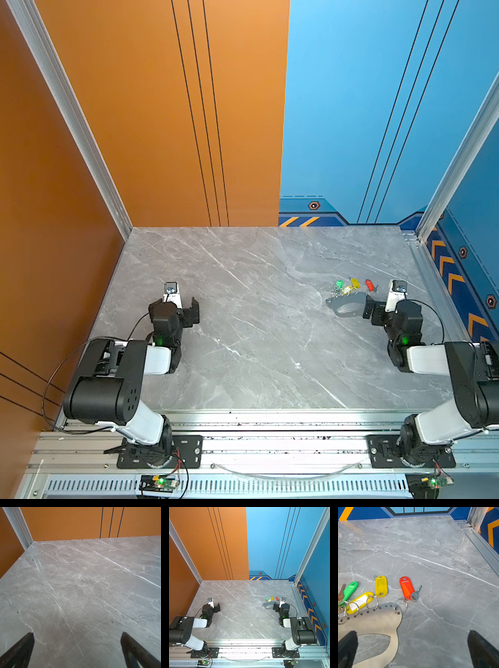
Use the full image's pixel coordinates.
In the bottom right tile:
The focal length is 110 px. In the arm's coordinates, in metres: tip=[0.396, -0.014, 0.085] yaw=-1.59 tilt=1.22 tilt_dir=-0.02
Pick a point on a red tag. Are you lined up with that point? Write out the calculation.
Red tag: at (407, 588)
Spot straight below the gripper: (411, 654)
Error right in the picture ~ -0.008 m
Error up in the picture ~ 0.096 m
Picture right, in the arm's axes = (cos(yaw), sin(yaw)) = (cos(-1.59), sin(-1.59)) = (-0.019, -1.000)
Picture up, in the arm's axes = (-sin(yaw), cos(yaw)) = (1.000, -0.019)
Move = error right * picture right + error up * picture up = -0.008 * (-0.019, -1.000) + 0.096 * (1.000, -0.019) = (0.096, 0.006) m
Target = tip + move = (0.396, -0.014) + (0.096, 0.006) = (0.492, -0.008) m
Distance to move = sqrt(0.096**2 + 0.006**2) = 0.096 m
Lined up (within 0.02 m)? 0.096 >= 0.02, so no
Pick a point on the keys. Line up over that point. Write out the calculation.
Keys: at (416, 594)
Spot straight below the gripper: (411, 654)
Error right in the picture ~ 0.009 m
Error up in the picture ~ 0.084 m
Picture right, in the arm's axes = (cos(yaw), sin(yaw)) = (cos(-1.59), sin(-1.59)) = (-0.019, -1.000)
Picture up, in the arm's axes = (-sin(yaw), cos(yaw)) = (1.000, -0.019)
Move = error right * picture right + error up * picture up = 0.009 * (-0.019, -1.000) + 0.084 * (1.000, -0.019) = (0.084, -0.011) m
Target = tip + move = (0.396, -0.014) + (0.084, -0.011) = (0.480, -0.025) m
Distance to move = sqrt(0.084**2 + (-0.011)**2) = 0.085 m
Lined up before the move (within 0.02 m)? 0.085 >= 0.02, so no
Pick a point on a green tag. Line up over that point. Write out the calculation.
Green tag: at (349, 590)
Spot straight below the gripper: (411, 654)
Error right in the picture ~ -0.115 m
Error up in the picture ~ 0.093 m
Picture right, in the arm's axes = (cos(yaw), sin(yaw)) = (cos(-1.59), sin(-1.59)) = (-0.019, -1.000)
Picture up, in the arm's axes = (-sin(yaw), cos(yaw)) = (1.000, -0.019)
Move = error right * picture right + error up * picture up = -0.115 * (-0.019, -1.000) + 0.093 * (1.000, -0.019) = (0.095, 0.113) m
Target = tip + move = (0.396, -0.014) + (0.095, 0.113) = (0.491, 0.099) m
Distance to move = sqrt(0.095**2 + 0.113**2) = 0.148 m
Lined up before the move (within 0.02 m)? 0.148 >= 0.02, so no
